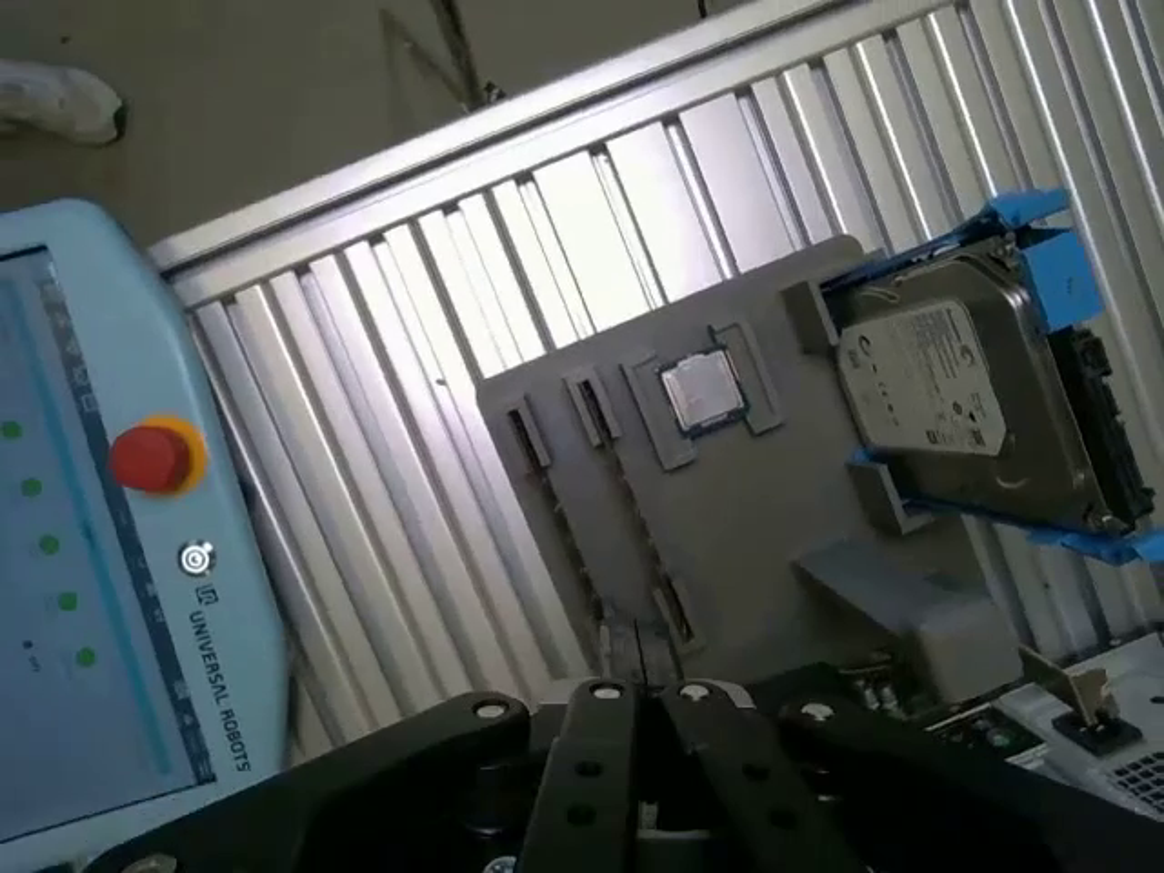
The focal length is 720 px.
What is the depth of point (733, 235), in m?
0.360
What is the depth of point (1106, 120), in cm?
36.3
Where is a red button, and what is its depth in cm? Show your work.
Location: (151, 462)
Opposite edges: (150, 426), (150, 491)
Size in pixels = 491 - 426 = 65 px
True size: about 2.8 cm
Distance = focal length * true size / size in pixels = 720 * 2.8 / 65 = 31.0 cm
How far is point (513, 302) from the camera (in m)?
0.360
